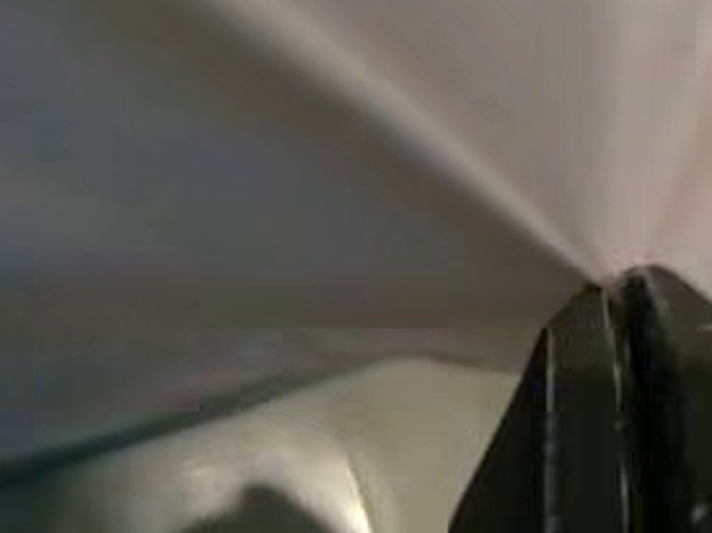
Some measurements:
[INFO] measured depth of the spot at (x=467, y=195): 0.108 m
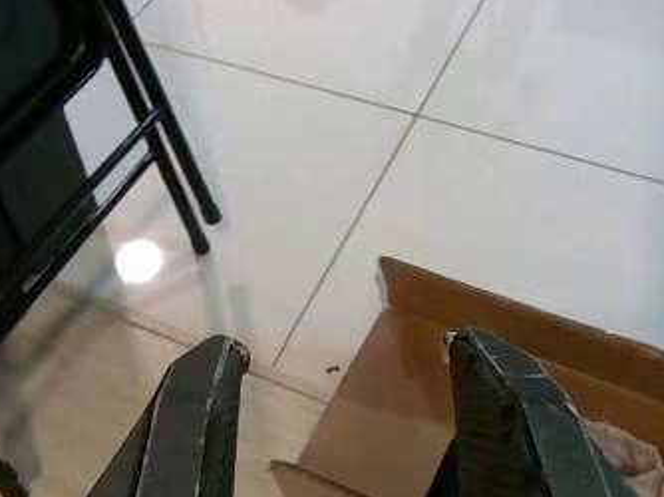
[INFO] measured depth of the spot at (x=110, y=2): 0.794 m
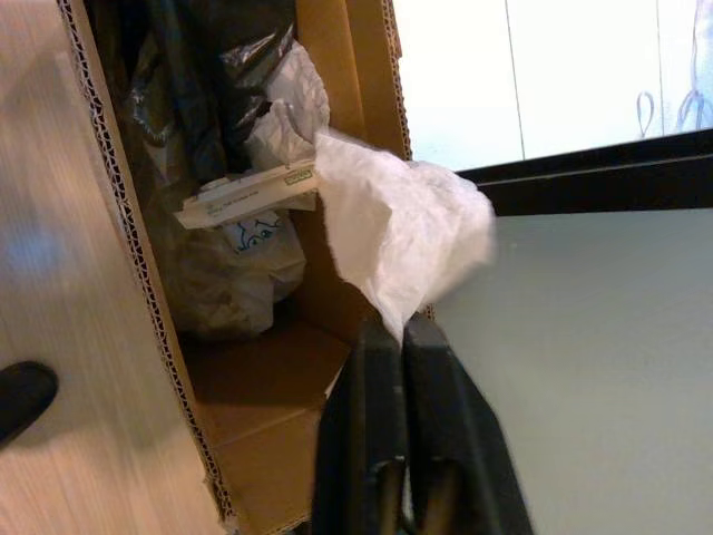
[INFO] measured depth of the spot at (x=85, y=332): 0.553 m
